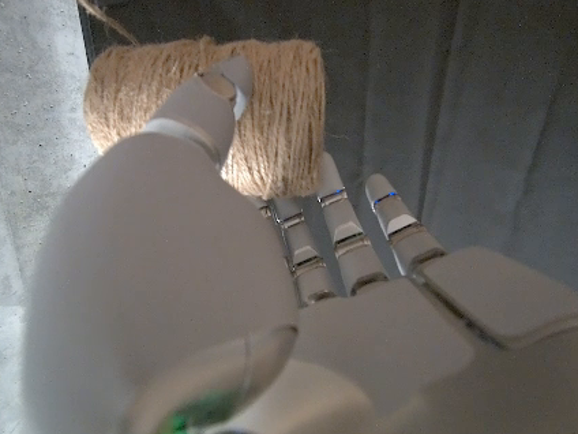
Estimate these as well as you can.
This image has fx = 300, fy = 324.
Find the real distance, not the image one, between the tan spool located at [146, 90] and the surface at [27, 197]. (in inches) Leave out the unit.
33.5
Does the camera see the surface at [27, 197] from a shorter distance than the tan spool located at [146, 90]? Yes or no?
no
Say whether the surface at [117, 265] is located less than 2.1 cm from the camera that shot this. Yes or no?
no
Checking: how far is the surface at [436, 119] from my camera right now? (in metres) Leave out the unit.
0.390
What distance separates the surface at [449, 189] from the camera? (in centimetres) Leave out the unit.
39.9
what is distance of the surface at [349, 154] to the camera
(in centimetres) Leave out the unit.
45.8
